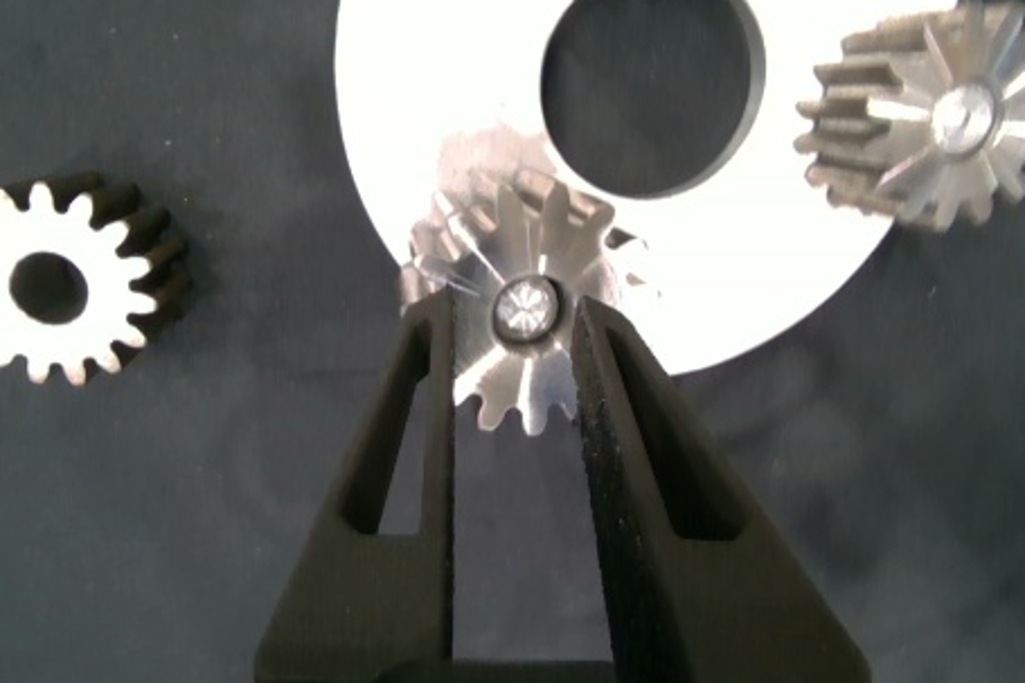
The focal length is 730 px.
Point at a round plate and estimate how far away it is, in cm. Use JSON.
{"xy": [458, 1], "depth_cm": 15.5}
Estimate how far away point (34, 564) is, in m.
0.19
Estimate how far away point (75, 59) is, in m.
0.16
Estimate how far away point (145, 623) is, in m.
0.20
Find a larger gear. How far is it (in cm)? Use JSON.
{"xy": [512, 249], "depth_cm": 13.0}
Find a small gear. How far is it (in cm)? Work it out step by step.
Pixel: (73, 285)
Opposite edges: (50, 182), (81, 385)
Span in pixels = √((81 - 50)² + (385 - 182)²) = 205 px
Actual span ≈ 4.2 cm
Depth = focal length × actual span / span in pixels = 730 × 4.2 / 205 = 15.0 cm
